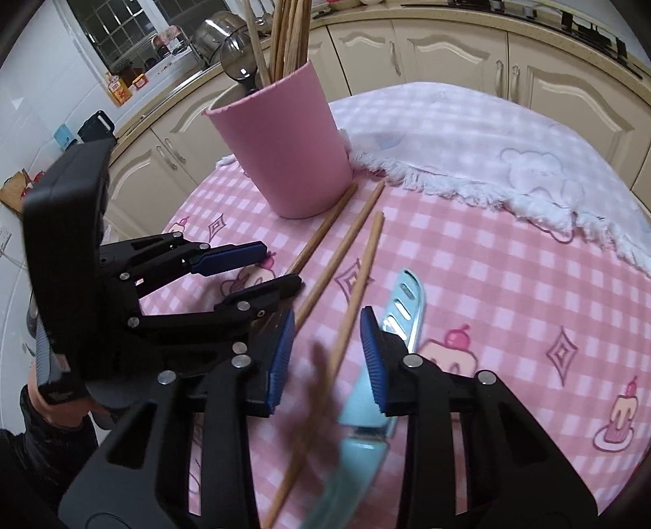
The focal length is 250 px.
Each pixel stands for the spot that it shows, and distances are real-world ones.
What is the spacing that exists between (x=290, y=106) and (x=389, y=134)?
5.11 inches

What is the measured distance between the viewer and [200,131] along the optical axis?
0.85 m

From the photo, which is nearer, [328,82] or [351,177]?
[351,177]

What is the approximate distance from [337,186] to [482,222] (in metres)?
0.11

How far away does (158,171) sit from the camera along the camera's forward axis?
85.0cm

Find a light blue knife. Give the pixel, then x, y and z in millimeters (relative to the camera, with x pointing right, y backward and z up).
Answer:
[401, 313], at (42, -137, -36)

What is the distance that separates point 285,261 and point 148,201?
1.07 m

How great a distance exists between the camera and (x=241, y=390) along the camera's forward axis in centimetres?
6.6

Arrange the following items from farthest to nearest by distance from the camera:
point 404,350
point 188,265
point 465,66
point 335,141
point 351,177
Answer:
point 465,66
point 351,177
point 335,141
point 188,265
point 404,350

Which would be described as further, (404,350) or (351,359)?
(351,359)

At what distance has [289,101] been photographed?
129 mm

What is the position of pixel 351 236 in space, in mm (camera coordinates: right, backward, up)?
(17, -177, 10)

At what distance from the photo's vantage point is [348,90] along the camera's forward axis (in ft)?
3.54

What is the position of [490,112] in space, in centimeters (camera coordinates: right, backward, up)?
(18.1, -20.4, 15.3)

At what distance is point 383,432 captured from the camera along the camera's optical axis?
104mm

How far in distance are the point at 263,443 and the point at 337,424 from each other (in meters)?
0.05

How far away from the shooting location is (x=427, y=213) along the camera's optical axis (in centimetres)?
16.9

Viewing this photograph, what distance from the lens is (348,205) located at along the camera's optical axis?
7.77 inches
